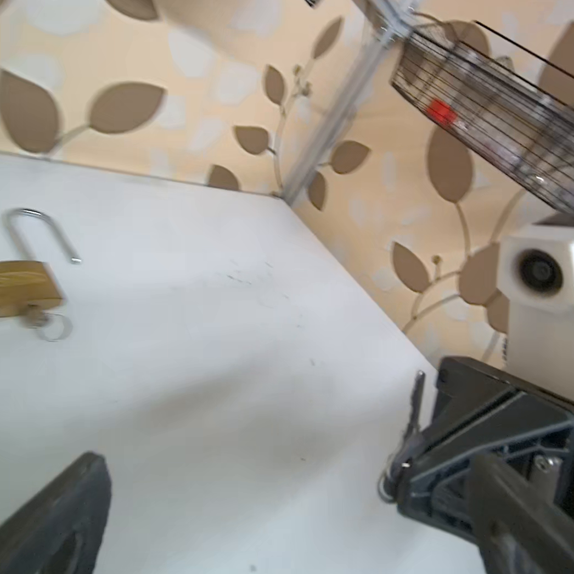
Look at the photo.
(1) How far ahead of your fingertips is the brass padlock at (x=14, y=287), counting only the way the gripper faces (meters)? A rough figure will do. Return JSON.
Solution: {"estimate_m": 0.20}
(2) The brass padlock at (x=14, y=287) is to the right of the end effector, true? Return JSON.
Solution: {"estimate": false}
